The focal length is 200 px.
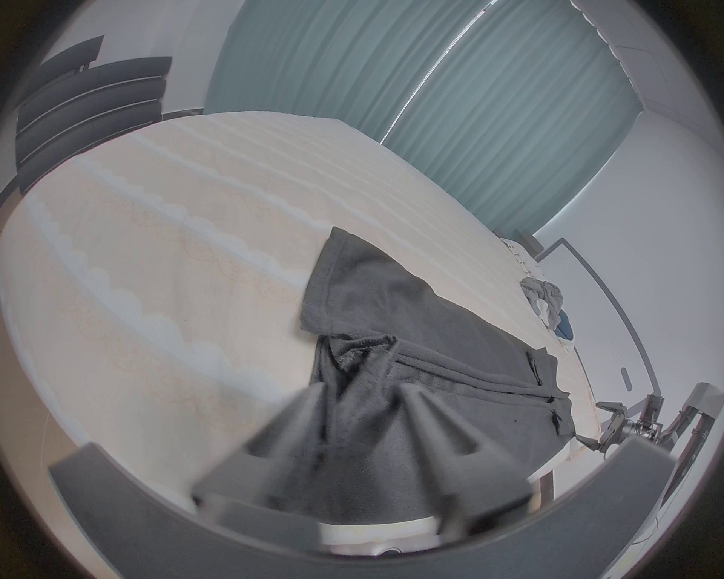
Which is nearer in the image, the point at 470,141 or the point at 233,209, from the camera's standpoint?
the point at 233,209

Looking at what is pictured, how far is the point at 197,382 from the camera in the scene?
0.230ft

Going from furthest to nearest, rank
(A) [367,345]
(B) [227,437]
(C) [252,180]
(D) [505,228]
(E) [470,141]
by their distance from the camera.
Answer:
(D) [505,228], (E) [470,141], (C) [252,180], (A) [367,345], (B) [227,437]

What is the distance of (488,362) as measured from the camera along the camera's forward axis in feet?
0.614

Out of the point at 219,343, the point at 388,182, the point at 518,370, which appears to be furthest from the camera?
the point at 388,182

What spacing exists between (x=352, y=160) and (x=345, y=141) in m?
0.219

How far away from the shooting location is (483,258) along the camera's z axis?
52.4 cm

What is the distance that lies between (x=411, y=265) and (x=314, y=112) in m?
1.630

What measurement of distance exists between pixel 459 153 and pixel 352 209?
153.2 cm

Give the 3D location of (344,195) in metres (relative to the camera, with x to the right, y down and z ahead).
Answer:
(-0.023, -0.141, 0.273)

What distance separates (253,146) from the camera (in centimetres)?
24.0

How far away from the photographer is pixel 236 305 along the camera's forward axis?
0.341 ft

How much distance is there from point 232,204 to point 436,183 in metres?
1.641

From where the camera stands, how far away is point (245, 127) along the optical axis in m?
0.270

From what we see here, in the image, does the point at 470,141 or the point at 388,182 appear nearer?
the point at 388,182

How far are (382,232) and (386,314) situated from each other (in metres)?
0.151

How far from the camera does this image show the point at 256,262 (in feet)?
0.421

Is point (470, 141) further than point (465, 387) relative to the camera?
Yes

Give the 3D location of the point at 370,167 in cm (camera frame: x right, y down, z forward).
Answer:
(2.7, -32.9, 47.2)

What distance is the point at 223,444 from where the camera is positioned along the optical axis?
0.199 ft

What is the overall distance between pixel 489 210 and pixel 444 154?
2.172 feet

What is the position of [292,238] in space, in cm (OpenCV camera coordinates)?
(-6.0, -4.5, 16.2)

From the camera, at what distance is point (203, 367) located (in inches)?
2.97
